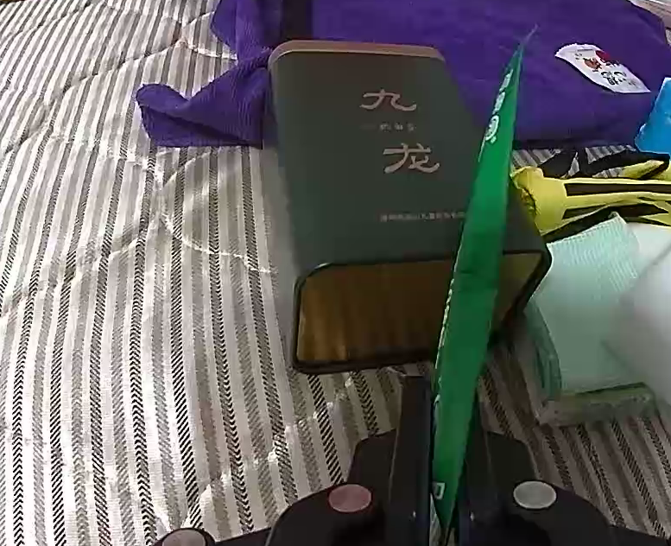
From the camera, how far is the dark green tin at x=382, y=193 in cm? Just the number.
15.5
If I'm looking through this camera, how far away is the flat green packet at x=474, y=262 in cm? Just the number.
9.7
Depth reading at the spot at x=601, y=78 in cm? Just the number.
33.4
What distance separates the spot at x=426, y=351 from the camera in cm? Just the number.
18.9
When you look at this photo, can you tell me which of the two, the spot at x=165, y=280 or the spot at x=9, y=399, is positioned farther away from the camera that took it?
spot at x=165, y=280
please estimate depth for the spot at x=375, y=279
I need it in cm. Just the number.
14.7
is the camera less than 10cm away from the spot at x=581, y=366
No
